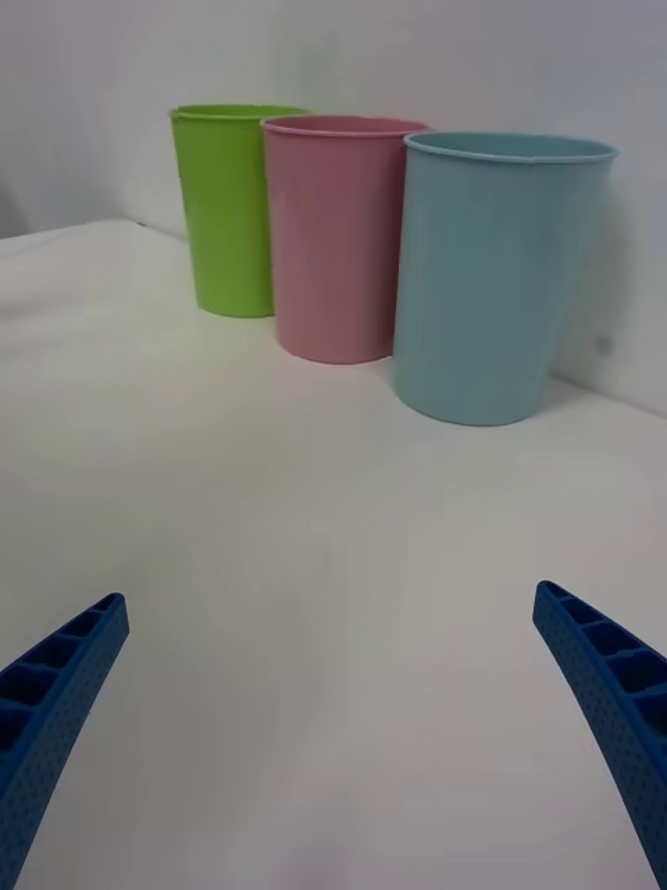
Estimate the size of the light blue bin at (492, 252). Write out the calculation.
True size ≈ 26.1 cm
Edges: (495, 423), (512, 134)
Size in pixels = √((512 - 495)² + (423 - 134)²) = 289 px
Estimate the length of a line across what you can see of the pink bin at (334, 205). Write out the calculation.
True size ≈ 26.4 cm
Edges: (344, 117), (344, 362)
Size in pixels = 362 - 117 = 245 px
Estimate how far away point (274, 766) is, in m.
0.257
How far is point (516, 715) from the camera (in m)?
0.279
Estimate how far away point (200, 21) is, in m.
0.710
